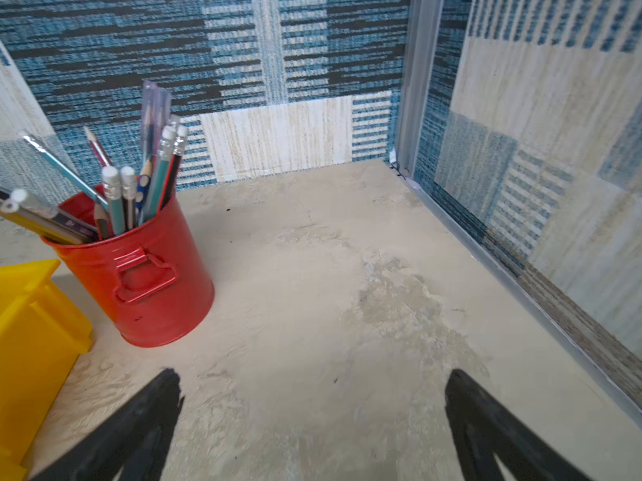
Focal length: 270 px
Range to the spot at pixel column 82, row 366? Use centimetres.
Depth: 23.1 centimetres.
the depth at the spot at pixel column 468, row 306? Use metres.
Looks like 0.268 metres.
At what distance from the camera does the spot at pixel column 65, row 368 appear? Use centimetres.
The camera is 22.0 centimetres from the spot at pixel column 65, row 368.
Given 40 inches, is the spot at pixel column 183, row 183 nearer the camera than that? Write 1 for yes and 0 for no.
1
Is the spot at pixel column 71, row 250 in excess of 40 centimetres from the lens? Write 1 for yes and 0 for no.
0
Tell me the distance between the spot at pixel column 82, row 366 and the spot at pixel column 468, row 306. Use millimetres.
That's roughly 356 millimetres.
